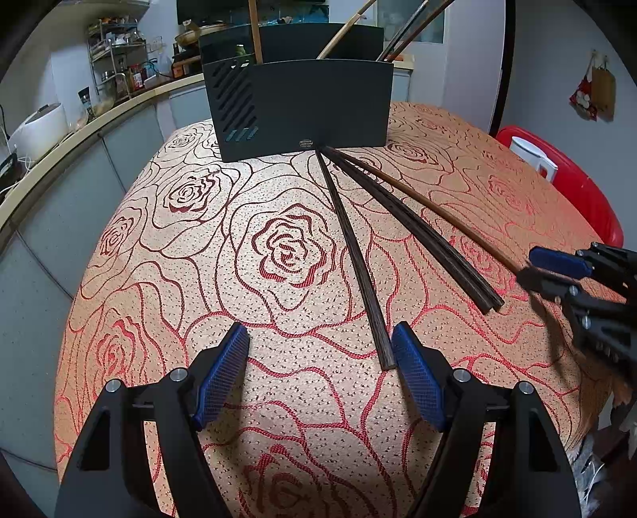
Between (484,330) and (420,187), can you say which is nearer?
(484,330)

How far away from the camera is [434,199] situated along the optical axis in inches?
8.02

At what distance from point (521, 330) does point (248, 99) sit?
0.32m

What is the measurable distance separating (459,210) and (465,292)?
9.4cm

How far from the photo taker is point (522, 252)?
159 millimetres

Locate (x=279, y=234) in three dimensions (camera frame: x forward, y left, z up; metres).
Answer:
(0.174, 0.028, 0.021)

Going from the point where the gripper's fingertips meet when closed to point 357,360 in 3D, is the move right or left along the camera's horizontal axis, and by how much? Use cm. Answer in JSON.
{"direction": "right", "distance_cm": 2.0}

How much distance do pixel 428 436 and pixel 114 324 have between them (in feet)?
0.66

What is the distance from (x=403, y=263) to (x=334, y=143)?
189 mm

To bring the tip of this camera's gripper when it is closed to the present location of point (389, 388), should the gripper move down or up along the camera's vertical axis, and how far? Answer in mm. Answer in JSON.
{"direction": "down", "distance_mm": 25}

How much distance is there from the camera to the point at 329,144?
271 millimetres

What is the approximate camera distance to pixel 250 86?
0.20 metres

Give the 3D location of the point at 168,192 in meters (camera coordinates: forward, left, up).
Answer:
(0.230, 0.167, 0.081)

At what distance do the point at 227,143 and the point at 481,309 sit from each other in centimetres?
29.3

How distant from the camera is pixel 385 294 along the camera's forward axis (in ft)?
0.46

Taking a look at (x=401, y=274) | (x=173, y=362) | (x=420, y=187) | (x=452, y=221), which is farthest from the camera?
(x=420, y=187)

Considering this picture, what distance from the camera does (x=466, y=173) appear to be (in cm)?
24.4

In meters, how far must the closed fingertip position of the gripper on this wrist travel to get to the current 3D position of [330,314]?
0.01

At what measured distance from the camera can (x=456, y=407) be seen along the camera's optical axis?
0.06 meters

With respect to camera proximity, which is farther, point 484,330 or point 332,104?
point 332,104

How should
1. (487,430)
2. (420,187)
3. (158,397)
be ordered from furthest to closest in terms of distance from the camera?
(420,187) > (487,430) > (158,397)

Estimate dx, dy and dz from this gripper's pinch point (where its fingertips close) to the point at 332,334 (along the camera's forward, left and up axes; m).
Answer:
(-0.007, -0.008, -0.002)

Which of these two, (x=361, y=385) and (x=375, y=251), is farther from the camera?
(x=375, y=251)

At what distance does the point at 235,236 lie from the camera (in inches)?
6.89

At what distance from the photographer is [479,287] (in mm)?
134

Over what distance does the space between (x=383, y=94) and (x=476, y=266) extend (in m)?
0.21

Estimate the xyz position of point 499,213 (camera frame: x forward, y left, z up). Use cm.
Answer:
(19.3, -18.2, 5.1)
